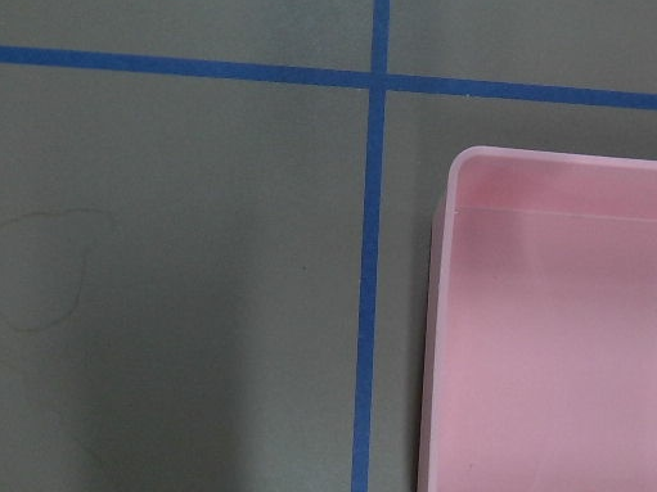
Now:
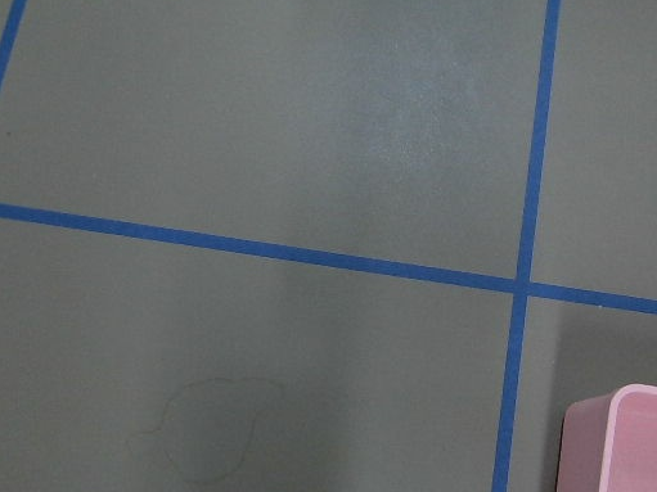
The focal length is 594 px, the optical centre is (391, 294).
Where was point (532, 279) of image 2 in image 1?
[389, 71]
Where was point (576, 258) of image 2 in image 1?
[438, 43]
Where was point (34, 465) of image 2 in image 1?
out of view
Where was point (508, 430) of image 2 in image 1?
[373, 241]
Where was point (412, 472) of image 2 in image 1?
[271, 294]
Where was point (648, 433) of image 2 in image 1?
[524, 230]
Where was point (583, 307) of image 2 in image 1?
[448, 99]
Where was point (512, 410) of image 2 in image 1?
[376, 219]
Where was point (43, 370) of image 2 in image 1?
out of view
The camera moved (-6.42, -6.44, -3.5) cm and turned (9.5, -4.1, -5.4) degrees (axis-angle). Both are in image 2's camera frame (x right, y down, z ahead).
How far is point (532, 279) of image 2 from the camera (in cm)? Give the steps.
In image 1: (389, 71)
Lens distortion: small
Without the rotation = (389, 71) rotated by (-9.5, 4.1, 5.4) degrees = (446, 180)
Disparity in y = 180 - 279 = -99 px
Pixels from centre = 180 - 294 = -114 px
Depth = (focal length * move down - pixels from centre * move ahead) / disparity = (594 * (-6.44) - (-114) * (-3.5)) / (-99) = (-3825.36 - 399) / (-99) = -4224.36 / (-99) = 42.7 cm
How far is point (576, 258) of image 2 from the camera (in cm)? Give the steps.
In image 1: (438, 43)
Lens distortion: small
Without the rotation = (438, 43) rotated by (-9.5, 4.1, 5.4) degrees = (495, 158)
Disparity in y = 158 - 258 = -100 px
Pixels from centre = 158 - 294 = -136 px
Depth = (focal length * move down - pixels from centre * move ahead) / disparity = (594 * (-6.44) - (-136) * (-3.5)) / (-100) = (-3825.36 - 476) / (-100) = -4301.36 / (-100) = 43.0 cm
